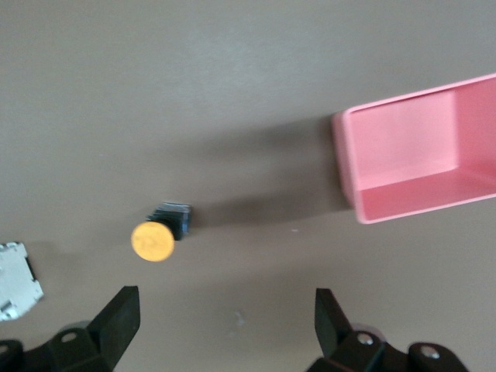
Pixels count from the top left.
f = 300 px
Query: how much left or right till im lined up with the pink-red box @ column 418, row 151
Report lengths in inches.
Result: Right: 7.9 in.
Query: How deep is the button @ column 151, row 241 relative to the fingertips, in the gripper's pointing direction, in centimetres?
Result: About 11.5 cm.
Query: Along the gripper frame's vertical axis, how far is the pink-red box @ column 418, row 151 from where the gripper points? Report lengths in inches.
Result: Up: 3.1 in.
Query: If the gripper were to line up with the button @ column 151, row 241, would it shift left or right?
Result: Left.
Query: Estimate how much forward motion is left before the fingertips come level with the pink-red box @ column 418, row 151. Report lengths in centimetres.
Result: About 17.6 cm.
